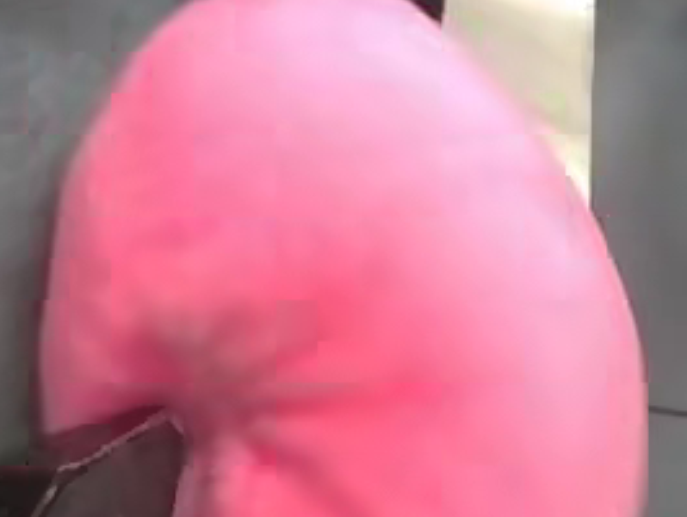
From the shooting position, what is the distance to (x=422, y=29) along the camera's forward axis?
110mm

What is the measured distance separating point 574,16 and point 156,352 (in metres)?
0.260

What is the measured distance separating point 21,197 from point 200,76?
0.101 feet

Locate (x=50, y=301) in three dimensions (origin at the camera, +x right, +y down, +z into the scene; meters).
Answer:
(-0.030, 0.005, 0.109)

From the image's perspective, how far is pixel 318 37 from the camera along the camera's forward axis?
4.02 inches

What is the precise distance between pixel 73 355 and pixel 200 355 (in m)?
0.015

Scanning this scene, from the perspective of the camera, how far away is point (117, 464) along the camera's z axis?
0.269 ft

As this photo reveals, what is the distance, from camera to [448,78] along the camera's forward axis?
0.103 m

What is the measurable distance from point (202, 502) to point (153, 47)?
0.048 m

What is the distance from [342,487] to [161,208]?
30 mm

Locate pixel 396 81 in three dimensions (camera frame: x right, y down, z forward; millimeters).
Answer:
(5, -17, 99)

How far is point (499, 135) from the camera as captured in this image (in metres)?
0.101

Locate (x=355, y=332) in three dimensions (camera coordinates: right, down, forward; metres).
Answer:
(0.001, 0.007, 0.092)

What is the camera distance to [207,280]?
3.69 inches

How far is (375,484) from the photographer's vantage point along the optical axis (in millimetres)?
92

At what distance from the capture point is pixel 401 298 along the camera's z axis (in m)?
0.092

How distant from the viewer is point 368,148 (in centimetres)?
9.5
